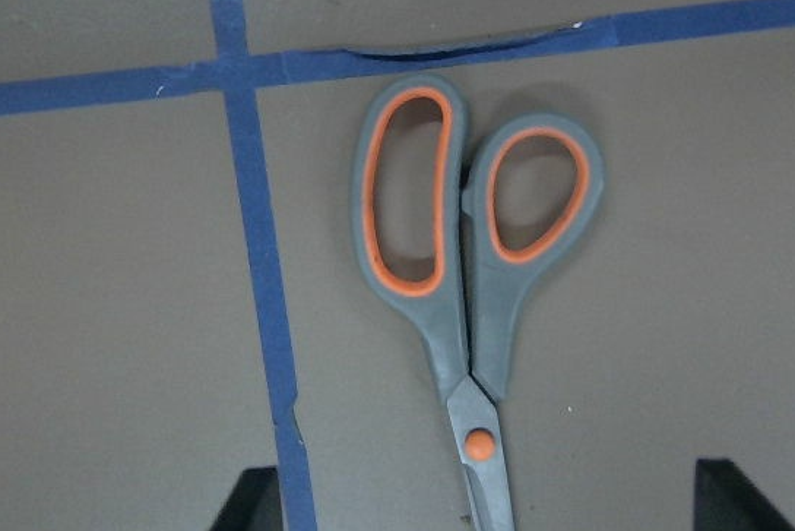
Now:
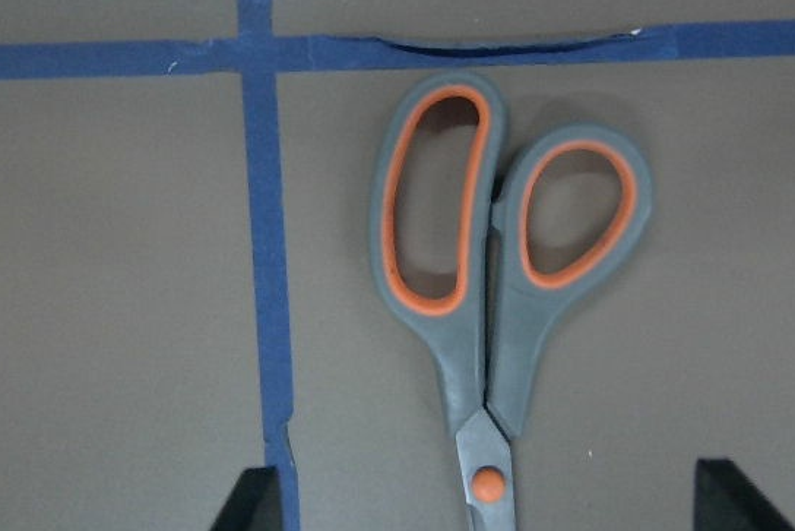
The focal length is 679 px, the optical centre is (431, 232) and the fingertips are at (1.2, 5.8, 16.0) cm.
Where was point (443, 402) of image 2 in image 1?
[432, 373]
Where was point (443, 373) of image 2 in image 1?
[430, 347]
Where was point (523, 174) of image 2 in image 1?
[487, 163]
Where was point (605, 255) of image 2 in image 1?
[566, 228]
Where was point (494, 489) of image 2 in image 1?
[485, 448]
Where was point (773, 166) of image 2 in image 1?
[711, 137]
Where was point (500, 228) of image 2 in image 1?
[470, 213]
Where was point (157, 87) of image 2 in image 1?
[147, 110]
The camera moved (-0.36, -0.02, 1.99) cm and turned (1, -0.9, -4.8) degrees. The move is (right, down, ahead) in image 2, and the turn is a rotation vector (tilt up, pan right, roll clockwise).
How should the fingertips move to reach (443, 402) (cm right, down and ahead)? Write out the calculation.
Match in image 1: (432, 373)
Lens distortion: small, but there's too little parallax to triangulate reliably
Depth ≈ 19.8 cm
Right of the camera = (x - centre x) · depth / focal length = (443 - 431) · 19.8 / 679 = 0.3 cm
Down from the camera = (y - centre y) · depth / focal length = (402 - 232) · 19.8 / 679 = 5.0 cm
From the fingertips = (right, down, depth) - fingertips = (0.3, 5.0, 19.8) - (1.2, 5.8, 16.0) = (-0.9, -0.8, 3.8) cm
If I closed now, would that point be between the fingertips? no
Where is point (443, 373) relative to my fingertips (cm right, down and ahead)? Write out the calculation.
Match in image 1: (430, 347)
Lens distortion: small
With the camera's turn undone = (430, 347) rotated by (-1, 0.9, 4.8) degrees = (431, 359)
Shift in y = 359 - 373 = -14 px
Pixels from centre = 359 - 232 = 127 px
Depth = (focal length · move down - pixels from centre · move ahead) / shift = (679 · (-0.02) - 127 · 1.99) / (-14) = (-13.58 - 252.73) / (-14) = -266.31 / (-14) = 19.0 cm
Right of the camera = (x - centre x) · depth / focal length = (443 - 431) · 19.0 / 679 = 0.3 cm
Down from the camera = (y - centre y) · depth / focal length = (373 - 232) · 19.0 / 679 = 3.9 cm
From the fingertips = (right, down, depth) - fingertips = (0.3, 3.9, 19.0) - (1.2, 5.8, 16.0) = (-0.9, -1.9, 3.0) cm
If I closed now, would that point be between the fingertips? no
